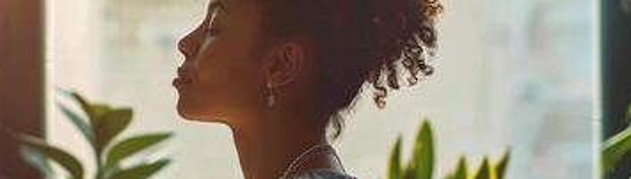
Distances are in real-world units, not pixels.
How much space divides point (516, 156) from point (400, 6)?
140 centimetres

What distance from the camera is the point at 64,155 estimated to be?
2.12 metres

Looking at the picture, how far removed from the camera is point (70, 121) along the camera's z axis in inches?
91.6

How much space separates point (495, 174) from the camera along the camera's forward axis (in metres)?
2.19

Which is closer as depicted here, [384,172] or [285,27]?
[285,27]

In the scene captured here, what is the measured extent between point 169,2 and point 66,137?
25 cm

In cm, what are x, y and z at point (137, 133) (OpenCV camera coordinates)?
(-26, 6, 234)

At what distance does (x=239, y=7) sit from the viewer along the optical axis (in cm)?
108

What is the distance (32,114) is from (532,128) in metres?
0.75

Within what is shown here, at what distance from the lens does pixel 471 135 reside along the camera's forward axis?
2466mm

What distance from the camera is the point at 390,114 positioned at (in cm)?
244

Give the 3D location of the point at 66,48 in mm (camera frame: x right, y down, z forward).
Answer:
(-363, -60, 2376)

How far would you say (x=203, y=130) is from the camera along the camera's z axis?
2393 millimetres

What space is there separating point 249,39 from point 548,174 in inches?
57.7

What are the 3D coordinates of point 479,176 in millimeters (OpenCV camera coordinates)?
(214, 114, 2153)

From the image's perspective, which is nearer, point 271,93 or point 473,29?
point 271,93

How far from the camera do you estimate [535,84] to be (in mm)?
2487

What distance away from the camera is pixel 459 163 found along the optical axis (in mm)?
2193

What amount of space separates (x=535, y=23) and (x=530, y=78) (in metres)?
0.08

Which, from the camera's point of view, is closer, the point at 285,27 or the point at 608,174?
the point at 285,27

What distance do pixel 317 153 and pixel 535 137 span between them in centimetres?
144
